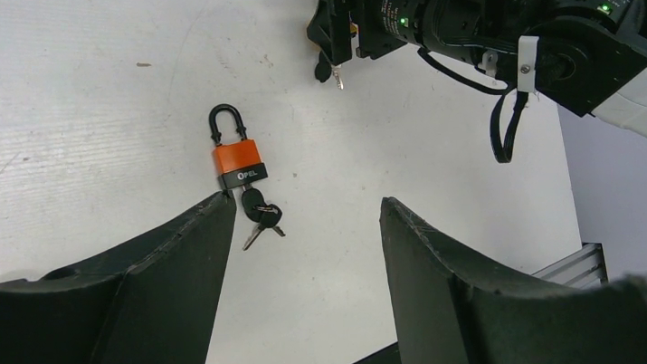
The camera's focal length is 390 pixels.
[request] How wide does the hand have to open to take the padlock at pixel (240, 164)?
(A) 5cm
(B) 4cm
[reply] B
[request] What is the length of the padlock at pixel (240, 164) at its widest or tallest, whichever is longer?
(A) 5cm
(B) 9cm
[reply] B
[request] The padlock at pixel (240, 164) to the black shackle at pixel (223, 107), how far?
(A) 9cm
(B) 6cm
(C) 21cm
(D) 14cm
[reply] B
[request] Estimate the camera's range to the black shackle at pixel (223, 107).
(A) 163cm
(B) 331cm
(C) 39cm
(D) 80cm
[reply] C
